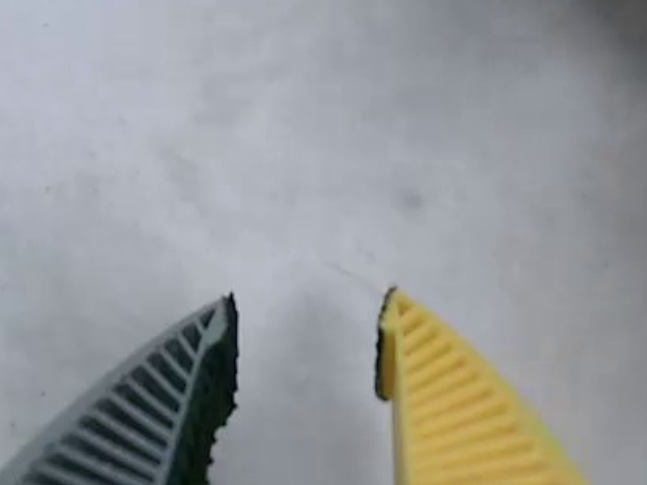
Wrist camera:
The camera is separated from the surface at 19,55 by 24 cm.
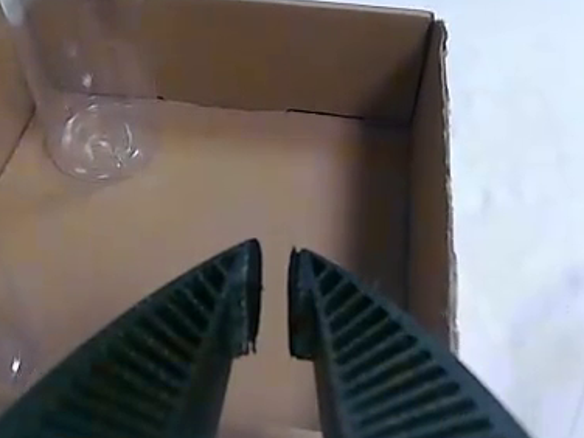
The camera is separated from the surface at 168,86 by 28 cm.
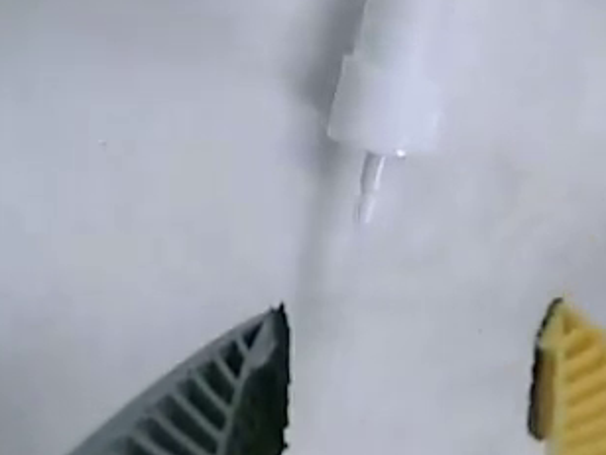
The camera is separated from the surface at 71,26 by 21 cm.
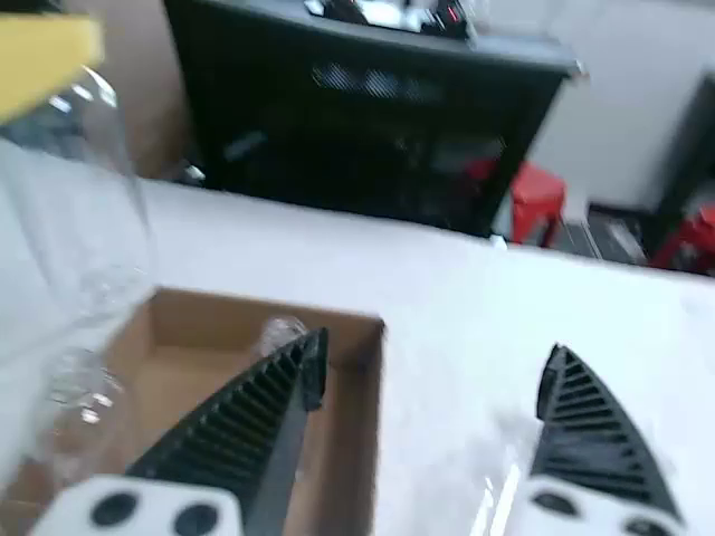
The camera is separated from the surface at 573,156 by 236 cm.
